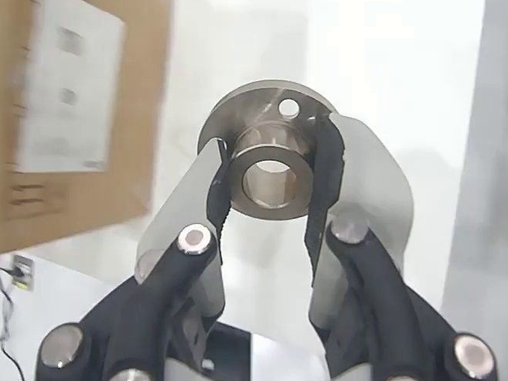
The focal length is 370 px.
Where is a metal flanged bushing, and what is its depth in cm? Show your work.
Pixel: (267, 120)
Edge pixels: (242, 212), (278, 80)
Apparent size = sqrt((278 - 242)^2 + (212 - 80)^2) = 137 px
True size ≈ 5.0 cm
Distance from the camera = focal length * true size / apparent size = 370 * 5.0 / 137 = 13.5 cm
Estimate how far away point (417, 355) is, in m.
0.064
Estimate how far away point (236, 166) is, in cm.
12.7
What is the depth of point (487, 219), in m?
0.803
